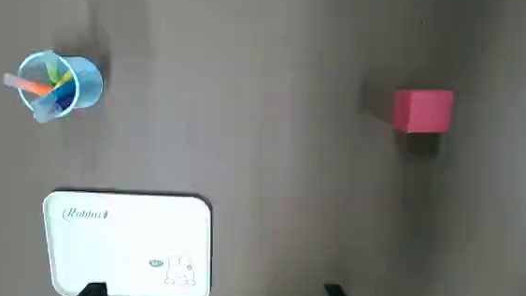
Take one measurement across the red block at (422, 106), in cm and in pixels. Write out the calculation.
True size ≈ 6.2 cm
Edge pixels: (422, 90), (422, 132)
Apparent size = 132 − 90 = 42 px
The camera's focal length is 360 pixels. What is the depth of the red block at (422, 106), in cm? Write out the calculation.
Depth = focal length × true size / apparent size = 360 × 6.2 / 42 = 53.1 cm
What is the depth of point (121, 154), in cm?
63.1
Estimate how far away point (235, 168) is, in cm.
63.1
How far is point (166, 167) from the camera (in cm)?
63.5
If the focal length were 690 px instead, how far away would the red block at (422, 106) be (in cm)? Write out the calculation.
Depth = focal length × true size / apparent size = 690 × 6.2 / 42 = 101.9 cm
